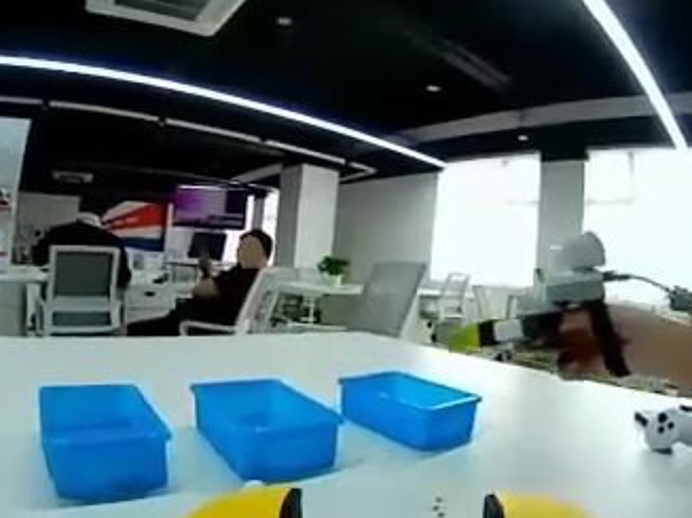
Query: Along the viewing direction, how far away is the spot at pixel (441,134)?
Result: 15.1 feet
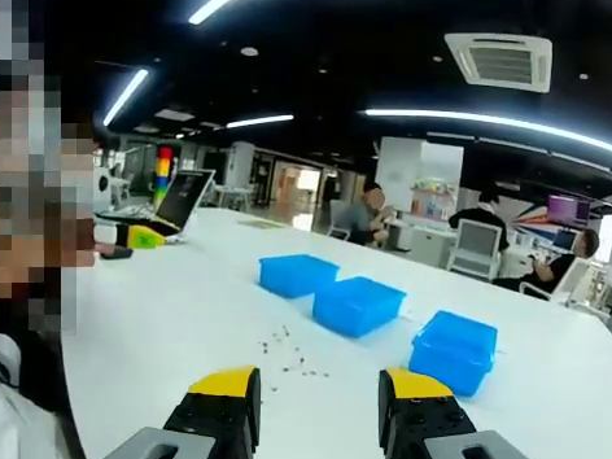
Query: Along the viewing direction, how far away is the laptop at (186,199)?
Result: 2.9 feet
